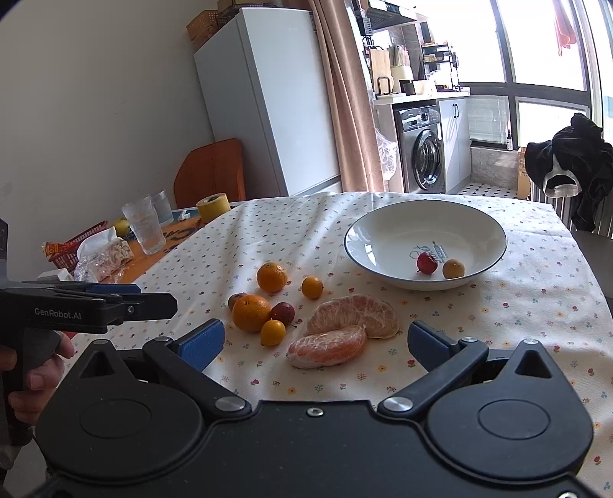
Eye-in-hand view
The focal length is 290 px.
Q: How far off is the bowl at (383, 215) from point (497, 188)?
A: approximately 253.6 centimeters
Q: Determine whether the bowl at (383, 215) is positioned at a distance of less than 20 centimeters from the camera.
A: no
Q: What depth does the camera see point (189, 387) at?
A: approximately 6.1 centimeters
